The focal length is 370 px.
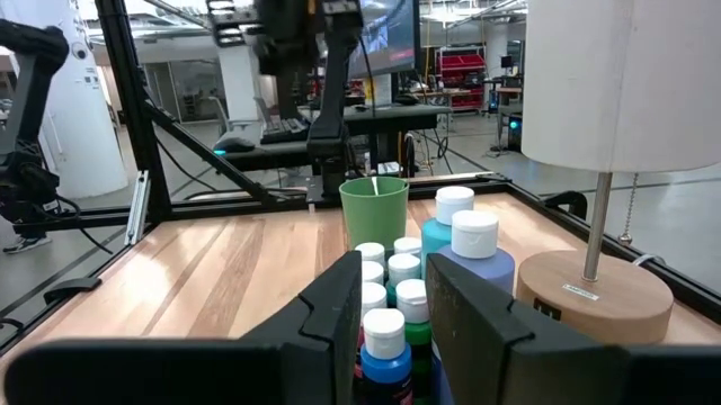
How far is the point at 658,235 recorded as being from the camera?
2194 mm

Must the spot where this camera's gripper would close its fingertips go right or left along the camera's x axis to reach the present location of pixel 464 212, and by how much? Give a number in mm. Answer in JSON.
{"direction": "right", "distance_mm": 55}

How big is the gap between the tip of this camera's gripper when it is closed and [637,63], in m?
0.272

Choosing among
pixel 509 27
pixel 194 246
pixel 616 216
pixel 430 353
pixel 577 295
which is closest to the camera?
pixel 430 353

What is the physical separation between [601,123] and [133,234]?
0.707 meters

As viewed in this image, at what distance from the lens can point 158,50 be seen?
4.291 meters

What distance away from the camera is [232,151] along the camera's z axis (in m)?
1.089

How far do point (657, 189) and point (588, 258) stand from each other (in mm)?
3382

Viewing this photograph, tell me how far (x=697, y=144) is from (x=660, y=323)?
0.165 meters

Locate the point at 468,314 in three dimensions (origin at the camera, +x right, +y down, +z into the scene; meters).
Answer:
(0.021, 0.022, 0.073)

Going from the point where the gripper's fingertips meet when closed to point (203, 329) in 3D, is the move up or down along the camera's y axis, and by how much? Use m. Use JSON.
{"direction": "down", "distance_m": 0.118}

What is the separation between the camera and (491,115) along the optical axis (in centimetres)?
513.0

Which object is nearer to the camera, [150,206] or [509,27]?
[150,206]

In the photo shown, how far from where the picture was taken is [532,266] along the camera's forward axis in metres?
0.420

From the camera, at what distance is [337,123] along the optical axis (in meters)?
0.705

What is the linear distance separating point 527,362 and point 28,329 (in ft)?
1.838

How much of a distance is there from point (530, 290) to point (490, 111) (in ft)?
16.945

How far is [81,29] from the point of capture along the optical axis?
123.33 inches

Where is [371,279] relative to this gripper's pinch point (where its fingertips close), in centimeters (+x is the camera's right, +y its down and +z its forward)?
(-0.3, 4.0, 17.3)

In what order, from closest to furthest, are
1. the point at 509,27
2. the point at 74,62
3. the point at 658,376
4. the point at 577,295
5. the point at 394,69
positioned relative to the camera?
the point at 658,376 < the point at 577,295 < the point at 394,69 < the point at 74,62 < the point at 509,27

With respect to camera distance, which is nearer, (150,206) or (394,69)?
(150,206)

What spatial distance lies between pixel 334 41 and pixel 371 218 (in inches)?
18.01

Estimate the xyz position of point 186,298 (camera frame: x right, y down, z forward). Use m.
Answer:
(-0.222, 0.119, 0.457)

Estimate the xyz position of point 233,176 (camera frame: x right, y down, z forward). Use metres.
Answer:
(-0.261, -0.057, 0.741)

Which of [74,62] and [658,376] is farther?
[74,62]

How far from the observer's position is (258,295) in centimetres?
45.5

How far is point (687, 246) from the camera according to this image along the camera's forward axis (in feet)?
6.700
